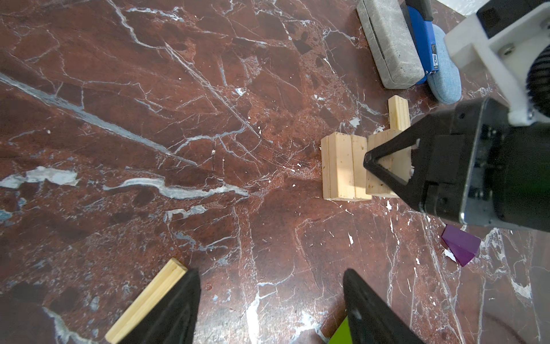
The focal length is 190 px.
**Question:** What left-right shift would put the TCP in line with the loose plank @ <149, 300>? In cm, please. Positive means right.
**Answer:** -9.6

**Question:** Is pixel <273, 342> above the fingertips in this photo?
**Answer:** no

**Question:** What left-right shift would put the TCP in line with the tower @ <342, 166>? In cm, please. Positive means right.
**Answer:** 8.3

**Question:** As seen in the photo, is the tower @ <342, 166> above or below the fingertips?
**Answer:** above

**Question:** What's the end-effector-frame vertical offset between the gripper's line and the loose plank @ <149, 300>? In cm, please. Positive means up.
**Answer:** -6.4

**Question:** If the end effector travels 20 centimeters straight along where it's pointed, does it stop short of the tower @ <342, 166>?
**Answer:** no

